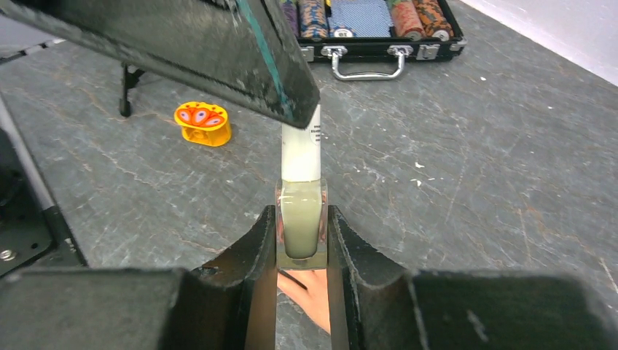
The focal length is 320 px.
<question>I'm wondering how far the white cap at (300, 149) is from the surface at (411, 182). Give it in m. Leave out the unit.</question>
<answer>0.280</answer>
<question>Which has the larger depth value, the white cap at (300, 149) or the surface at (326, 321)?</question>
<answer>surface at (326, 321)</answer>
<question>the surface at (399, 160) further from lens than the surface at (58, 25)
Answer yes or no.</question>
<answer>Yes</answer>
<question>Compare the depth of the surface at (411, 182) and the surface at (248, 313). Which is farther?</question>
<answer>surface at (411, 182)</answer>
<question>Checking: how far is the surface at (552, 192) from my camera right now? Give it in m. Leave out the unit.</question>
<answer>0.372</answer>
<question>At what distance from the camera does the surface at (544, 243) appear? Give it in m. Leave out the unit.</question>
<answer>0.339</answer>
<question>Please compute the straight-line distance between the surface at (552, 192) and the surface at (399, 160). Give it in m. Leave out the unit.</question>
<answer>0.185</answer>
